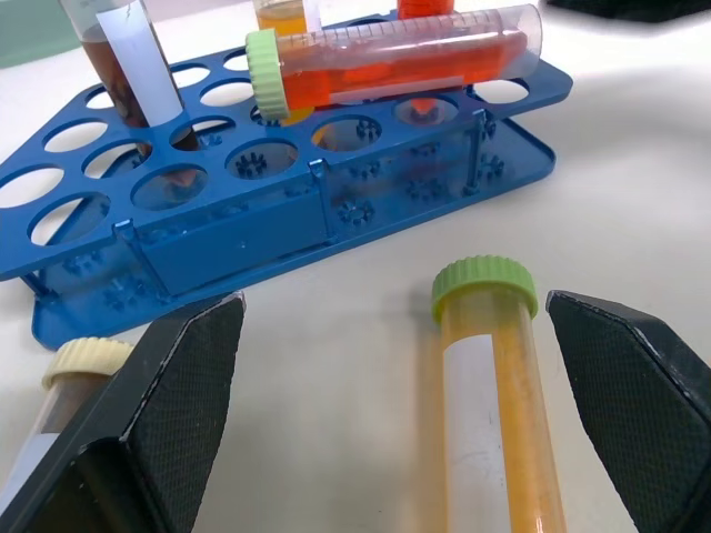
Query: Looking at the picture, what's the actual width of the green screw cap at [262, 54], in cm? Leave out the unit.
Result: 1.2
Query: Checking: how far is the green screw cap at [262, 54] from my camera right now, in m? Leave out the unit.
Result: 0.170
